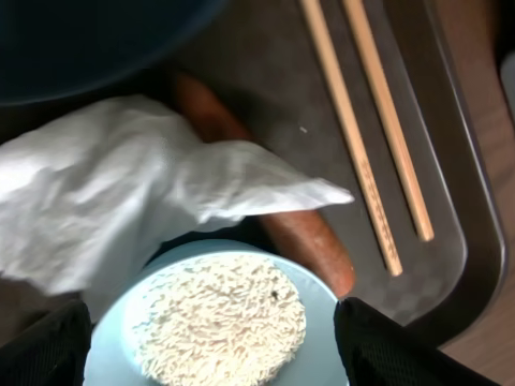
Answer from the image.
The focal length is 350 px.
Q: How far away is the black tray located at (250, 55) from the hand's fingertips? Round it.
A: 12 cm.
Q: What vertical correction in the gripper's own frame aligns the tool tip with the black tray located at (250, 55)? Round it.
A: It's 6 cm up.
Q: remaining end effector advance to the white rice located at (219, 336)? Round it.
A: I'd say 6 cm.
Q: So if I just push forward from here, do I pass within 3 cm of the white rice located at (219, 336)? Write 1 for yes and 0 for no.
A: 0
